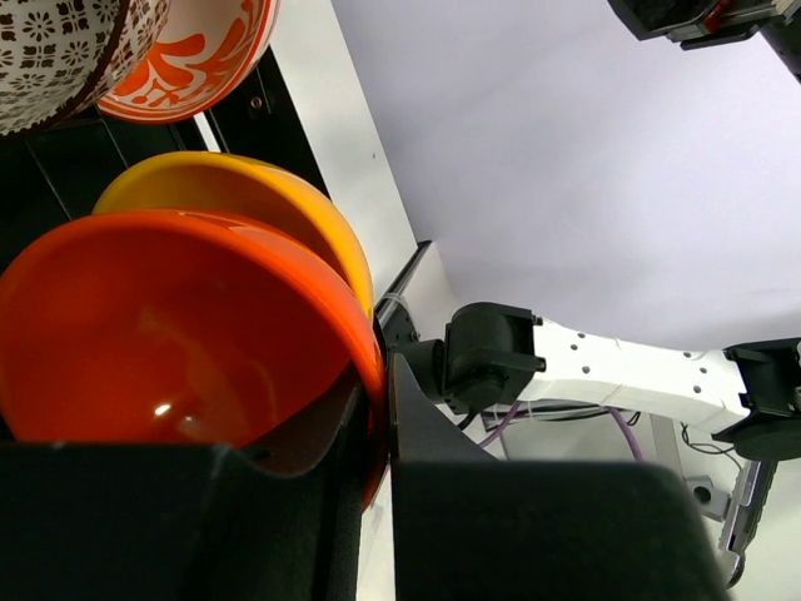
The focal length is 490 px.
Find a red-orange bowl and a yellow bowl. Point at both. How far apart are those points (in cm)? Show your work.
Red-orange bowl: at (159, 326), depth ≈ 15.9 cm
Yellow bowl: at (245, 187), depth ≈ 16.0 cm
Offset in the image plane ≈ 5.3 cm
Depth offset = 16.0 - 15.9 = 0.1 cm
Distance = sqrt(offset in the image plane^2 + depth offset^2) = sqrt(5.3^2 + 0.1^2) = 5.3 cm
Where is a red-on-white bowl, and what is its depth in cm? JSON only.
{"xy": [213, 40], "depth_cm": 21.3}
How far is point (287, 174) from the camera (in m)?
0.162
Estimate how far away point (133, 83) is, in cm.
20.4
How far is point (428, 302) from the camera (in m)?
0.655
